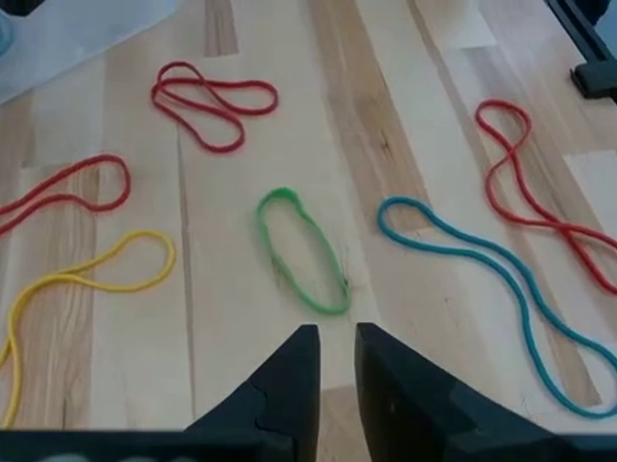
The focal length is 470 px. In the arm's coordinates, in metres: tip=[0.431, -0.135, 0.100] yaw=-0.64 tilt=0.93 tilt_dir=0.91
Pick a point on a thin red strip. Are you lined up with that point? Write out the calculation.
Thin red strip: pixel (574, 232)
Where the gripper would land if lowered vertically: (314, 442)
Error right in the image ~ 0.140 m
Error up in the image ~ 0.105 m
Image right, in the arm's axes = (cos(yaw), sin(yaw)) = (cos(-0.64), sin(-0.64)) = (0.802, -0.597)
Image up, in the arm's axes = (-sin(yaw), cos(yaw)) = (0.597, 0.802)
Move = error right * image right + error up * image up = 0.140 * (0.802, -0.597) + 0.105 * (0.597, 0.802) = (0.175, 0.001) m
Goal = tip + move = (0.431, -0.135) + (0.175, 0.001) = (0.606, -0.134) m
Length of the move = sqrt(0.175**2 + 0.001**2) = 0.175 m
Lined up (within 0.02 m)? 0.175 >= 0.02, so no
